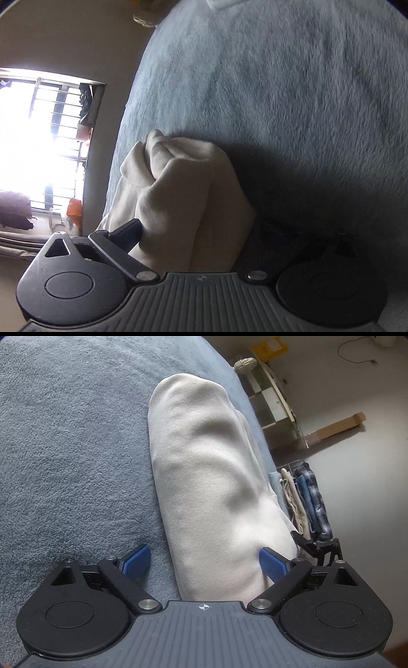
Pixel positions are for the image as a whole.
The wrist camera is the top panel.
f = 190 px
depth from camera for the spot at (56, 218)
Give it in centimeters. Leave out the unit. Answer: 185.0
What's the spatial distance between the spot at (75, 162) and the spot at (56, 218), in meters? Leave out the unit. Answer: 0.781
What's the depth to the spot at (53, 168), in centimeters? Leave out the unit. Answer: 176.6
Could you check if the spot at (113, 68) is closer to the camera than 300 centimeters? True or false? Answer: true
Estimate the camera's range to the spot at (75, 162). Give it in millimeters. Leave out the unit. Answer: 1886
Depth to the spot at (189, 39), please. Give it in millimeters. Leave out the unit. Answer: 317
